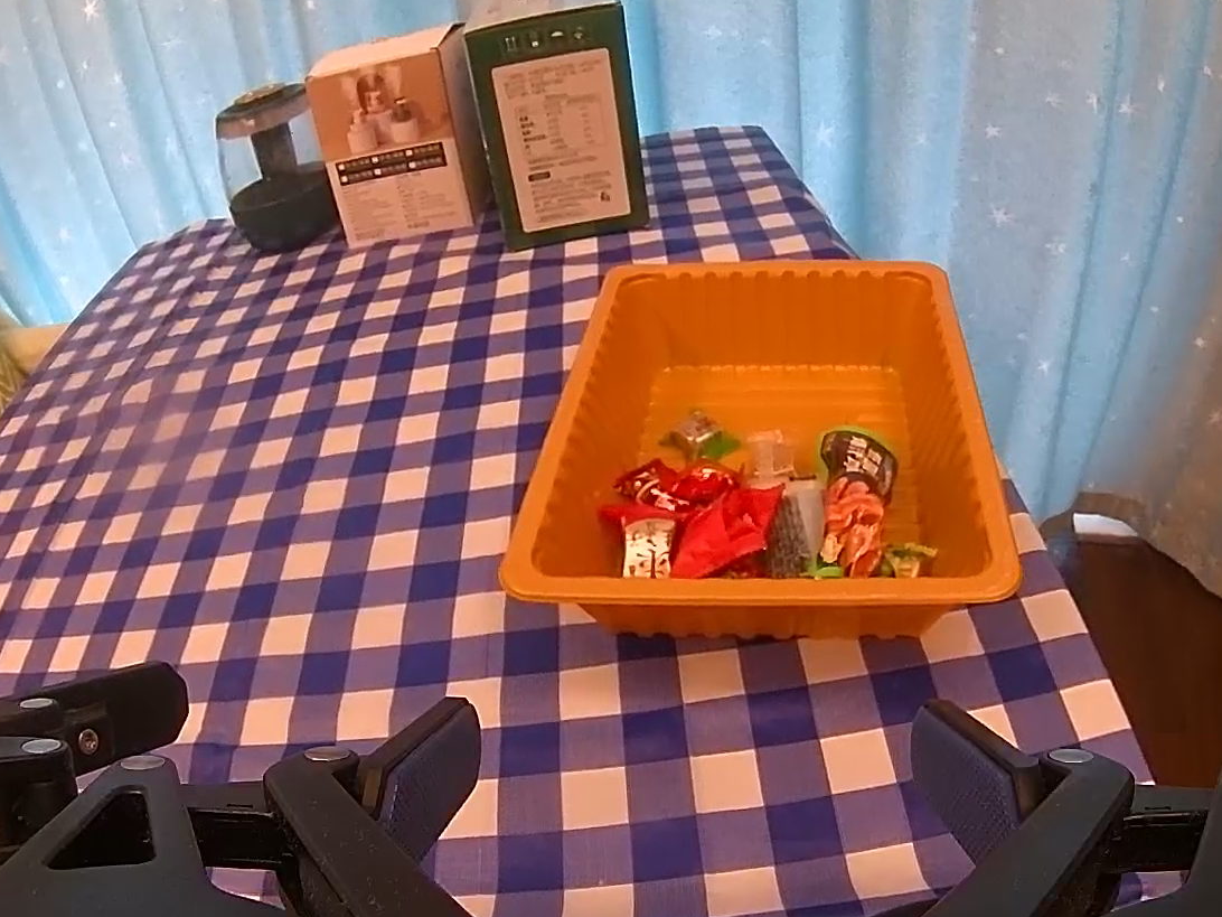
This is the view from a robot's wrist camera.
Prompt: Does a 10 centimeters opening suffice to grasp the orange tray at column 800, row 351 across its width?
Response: no

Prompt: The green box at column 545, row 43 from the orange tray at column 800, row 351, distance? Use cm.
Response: 31.9 centimeters

